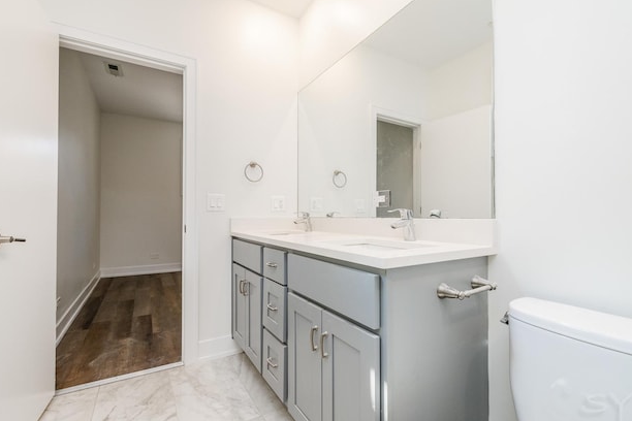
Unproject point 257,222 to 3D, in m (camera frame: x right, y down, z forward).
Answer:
(-0.41, 0.08, 2.02)

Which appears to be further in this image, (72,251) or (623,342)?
(72,251)

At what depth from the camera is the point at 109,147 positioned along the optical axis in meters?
4.18

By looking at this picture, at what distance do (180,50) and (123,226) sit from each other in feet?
11.1

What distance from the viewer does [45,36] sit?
4.41 ft

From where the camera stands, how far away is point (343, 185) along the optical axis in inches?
73.7

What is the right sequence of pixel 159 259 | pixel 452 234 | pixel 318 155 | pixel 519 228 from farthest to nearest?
pixel 159 259 > pixel 318 155 > pixel 452 234 > pixel 519 228

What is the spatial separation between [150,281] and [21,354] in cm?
297

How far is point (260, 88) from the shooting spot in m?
2.10

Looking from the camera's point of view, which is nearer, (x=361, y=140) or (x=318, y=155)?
(x=361, y=140)

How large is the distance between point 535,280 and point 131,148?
4967 millimetres

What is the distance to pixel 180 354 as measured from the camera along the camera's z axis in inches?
75.0

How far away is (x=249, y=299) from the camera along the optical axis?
5.37 ft

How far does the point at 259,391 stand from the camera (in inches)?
59.5

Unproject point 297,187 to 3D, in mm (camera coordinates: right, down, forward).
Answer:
(-138, -177, 2213)

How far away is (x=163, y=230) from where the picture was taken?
451 cm

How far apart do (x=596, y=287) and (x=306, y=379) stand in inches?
38.1

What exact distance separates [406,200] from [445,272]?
565mm

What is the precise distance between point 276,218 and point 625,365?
1.79 m

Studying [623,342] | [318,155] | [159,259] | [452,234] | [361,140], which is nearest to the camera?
[623,342]

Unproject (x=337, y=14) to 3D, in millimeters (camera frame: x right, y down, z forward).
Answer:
(136, -1254, 1860)

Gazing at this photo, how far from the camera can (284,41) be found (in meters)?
2.21

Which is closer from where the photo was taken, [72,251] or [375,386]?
[375,386]
